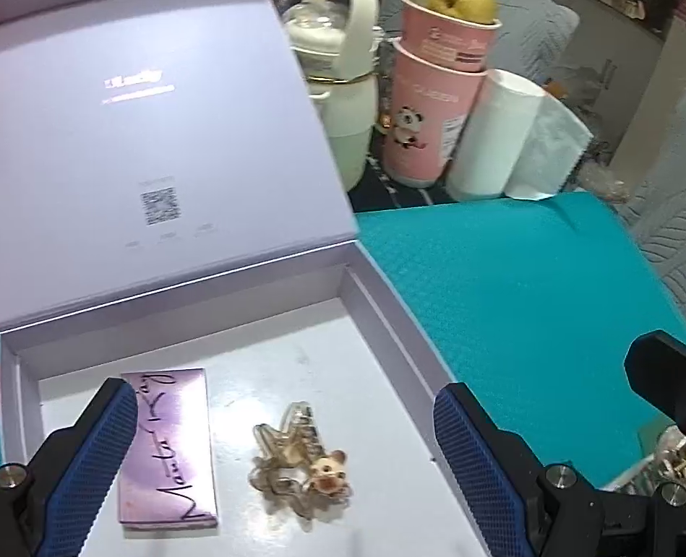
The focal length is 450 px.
How far is the surface at (x=48, y=365) from where the picture was taken in mm?
217
How far back from the lens is the surface at (x=448, y=455) in mm?
106
am i right that the surface at (x=362, y=336) is further from camera than the surface at (x=379, y=180)
Return a boolean.
False
Could you estimate how far the surface at (x=304, y=537) is from the camera in mm?
203
camera to the surface at (x=540, y=422) distance pls
In mm, please.
272
